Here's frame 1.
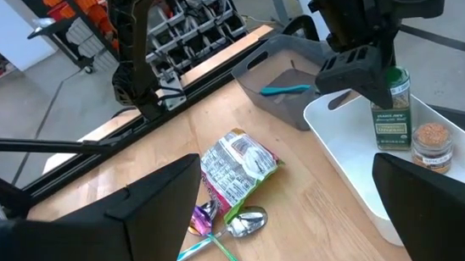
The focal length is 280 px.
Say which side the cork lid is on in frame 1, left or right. right
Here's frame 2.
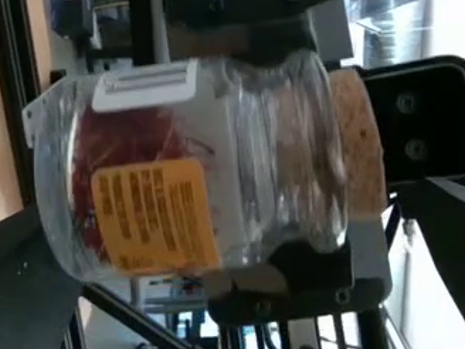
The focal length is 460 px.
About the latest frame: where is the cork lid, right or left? right
